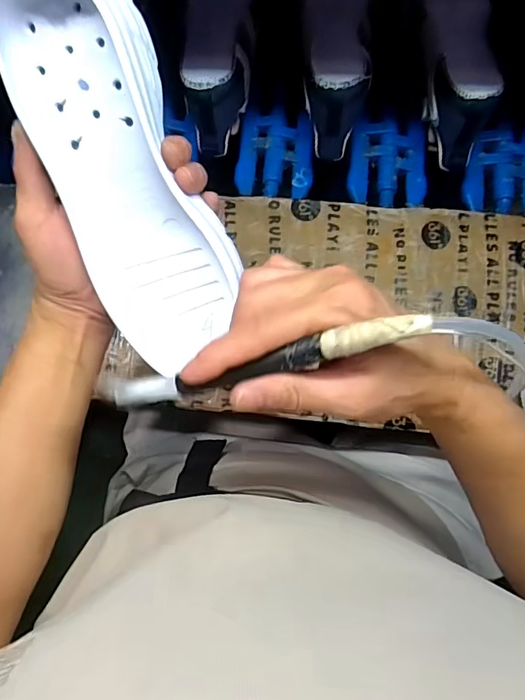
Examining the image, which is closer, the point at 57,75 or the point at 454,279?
the point at 57,75

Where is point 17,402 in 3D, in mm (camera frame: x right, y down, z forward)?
(-173, 37, 333)

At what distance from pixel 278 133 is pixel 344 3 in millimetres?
158

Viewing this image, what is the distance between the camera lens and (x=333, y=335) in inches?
8.82

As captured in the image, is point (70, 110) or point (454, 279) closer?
point (70, 110)

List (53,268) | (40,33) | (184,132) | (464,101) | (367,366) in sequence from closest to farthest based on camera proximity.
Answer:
(367,366) → (40,33) → (53,268) → (464,101) → (184,132)

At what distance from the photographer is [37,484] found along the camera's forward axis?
0.334 metres

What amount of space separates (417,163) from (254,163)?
0.200 m

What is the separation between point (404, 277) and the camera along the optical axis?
534 millimetres

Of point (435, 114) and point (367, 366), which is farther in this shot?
point (435, 114)

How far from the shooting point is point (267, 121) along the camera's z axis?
0.608m

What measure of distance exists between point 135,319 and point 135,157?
0.343 ft

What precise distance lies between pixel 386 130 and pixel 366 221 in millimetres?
140

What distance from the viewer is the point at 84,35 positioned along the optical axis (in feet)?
0.888

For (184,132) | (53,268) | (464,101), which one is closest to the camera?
(53,268)

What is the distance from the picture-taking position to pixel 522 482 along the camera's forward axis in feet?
0.938

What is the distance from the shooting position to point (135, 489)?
0.541 meters

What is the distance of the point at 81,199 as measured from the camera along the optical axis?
11.86 inches

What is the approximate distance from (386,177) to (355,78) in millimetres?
127

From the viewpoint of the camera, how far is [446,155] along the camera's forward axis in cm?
55.1

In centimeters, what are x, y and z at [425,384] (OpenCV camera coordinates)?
(8.6, 1.8, 25.7)

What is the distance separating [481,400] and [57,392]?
0.278 metres

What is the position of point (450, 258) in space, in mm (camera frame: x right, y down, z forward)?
(208, -102, 539)
